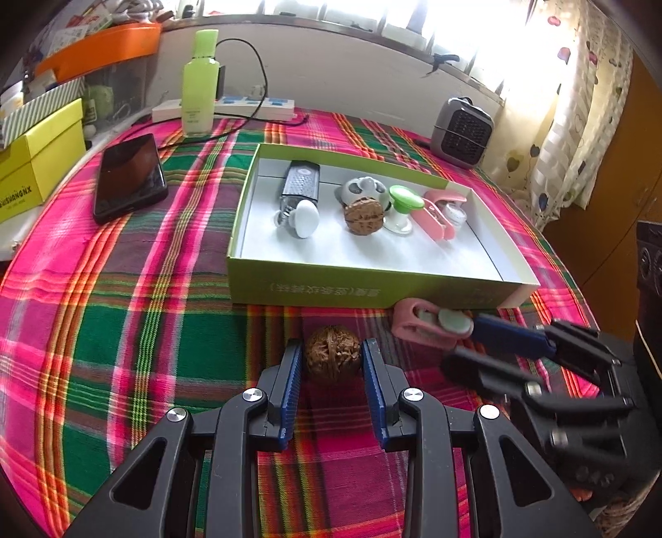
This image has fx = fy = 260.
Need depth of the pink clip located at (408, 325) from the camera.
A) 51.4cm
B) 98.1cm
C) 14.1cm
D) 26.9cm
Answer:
C
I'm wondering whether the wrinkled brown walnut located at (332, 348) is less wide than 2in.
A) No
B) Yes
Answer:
B
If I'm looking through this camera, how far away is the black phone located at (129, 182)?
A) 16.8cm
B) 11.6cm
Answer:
A
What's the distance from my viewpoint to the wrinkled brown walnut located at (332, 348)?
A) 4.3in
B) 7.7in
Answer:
A
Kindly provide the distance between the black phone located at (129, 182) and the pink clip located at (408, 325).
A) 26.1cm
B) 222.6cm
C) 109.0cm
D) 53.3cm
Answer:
A
